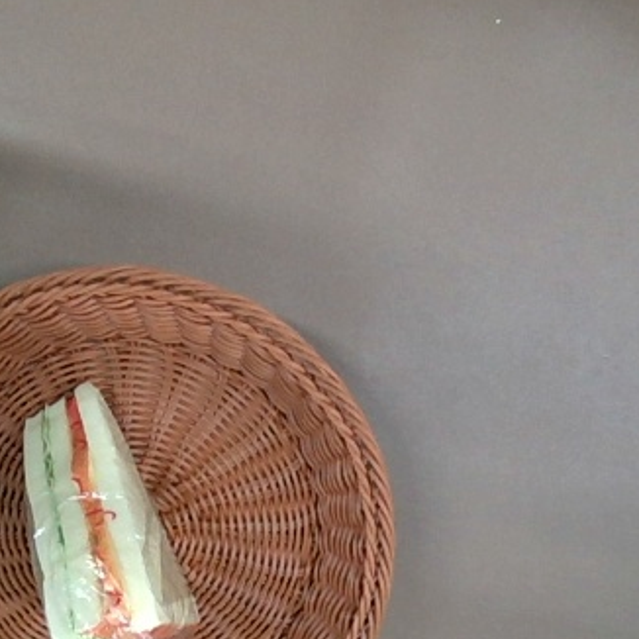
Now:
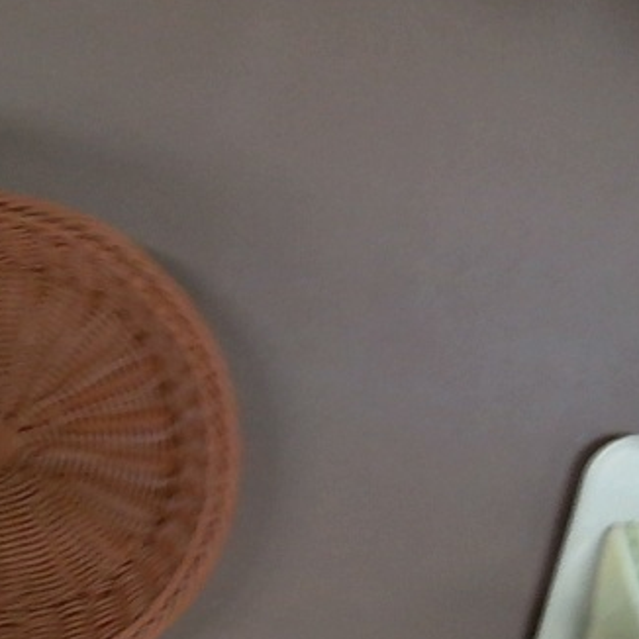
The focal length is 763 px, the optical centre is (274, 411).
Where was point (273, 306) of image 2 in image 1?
[421, 383]
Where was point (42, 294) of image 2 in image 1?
[179, 370]
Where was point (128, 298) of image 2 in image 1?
[277, 380]
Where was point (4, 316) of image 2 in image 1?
[139, 393]
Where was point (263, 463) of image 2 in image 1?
[405, 550]
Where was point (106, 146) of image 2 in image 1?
[249, 212]
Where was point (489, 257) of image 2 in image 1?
out of view
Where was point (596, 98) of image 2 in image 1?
out of view
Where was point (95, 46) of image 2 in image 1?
[240, 106]
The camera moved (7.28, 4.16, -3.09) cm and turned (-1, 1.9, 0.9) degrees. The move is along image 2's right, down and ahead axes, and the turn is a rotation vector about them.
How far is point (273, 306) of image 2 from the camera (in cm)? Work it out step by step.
In image 1: (421, 383)
Lens distortion: small
Without the rotation = (421, 383) rotated by (1, -1.9, -0.9) degrees = (394, 368)
Shift in x = 394 - 273 = 121 px
Pixels from centre = 394 - 274 = 120 px
Depth = (focal length × move right - pixels from centre × move ahead) / shift = (763 × 7.28 - 120 × (-3.09)) / 121 = (5554.64 - (-370.8)) / 121 = 5925.44 / 121 = 49.0 cm
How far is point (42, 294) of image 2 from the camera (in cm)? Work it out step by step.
In image 1: (179, 370)
Lens distortion: small
Without the rotation = (179, 370) rotated by (1, -1.9, -0.9) degrees = (152, 358)
Shift in x = 152 - 42 = 110 px
Pixels from centre = 152 - 274 = -122 px
Depth = (focal length × move right - pixels from centre × move ahead) / shift = (763 × 7.28 - (-122) × (-3.09)) / 110 = (5554.64 - 376.98) / 110 = 5177.66 / 110 = 47.1 cm
